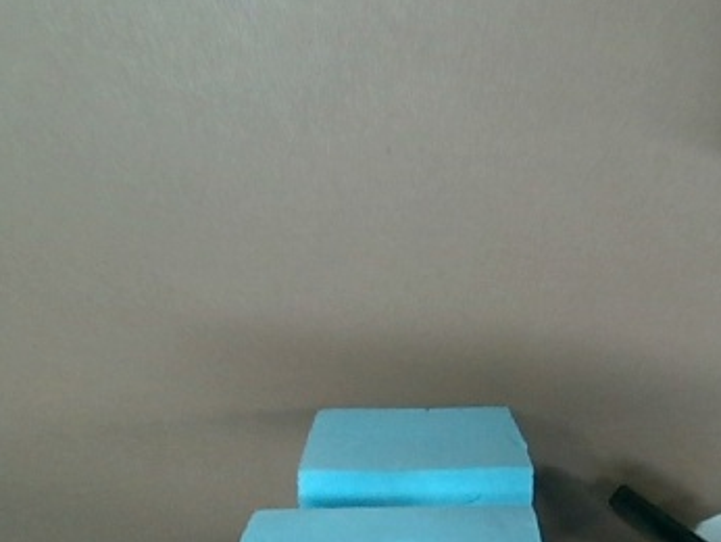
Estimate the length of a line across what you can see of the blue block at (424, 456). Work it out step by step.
Physical size ~ 6.0 cm
Endpoints: (302, 458), (527, 455)
Size in the image = sqrt((527 - 302)**2 + (458 - 455)**2) = 225 px
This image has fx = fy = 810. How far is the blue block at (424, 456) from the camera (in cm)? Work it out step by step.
Depth = focal length * physical size / size in the image = 810 * 6.0 / 225 = 21.6 cm
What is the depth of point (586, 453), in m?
0.270
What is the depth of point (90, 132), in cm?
24.1
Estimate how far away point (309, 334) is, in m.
0.257
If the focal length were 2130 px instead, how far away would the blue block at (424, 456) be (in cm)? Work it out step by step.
Depth = focal length * physical size / size in the image = 2130 * 6.0 / 225 = 56.8 cm
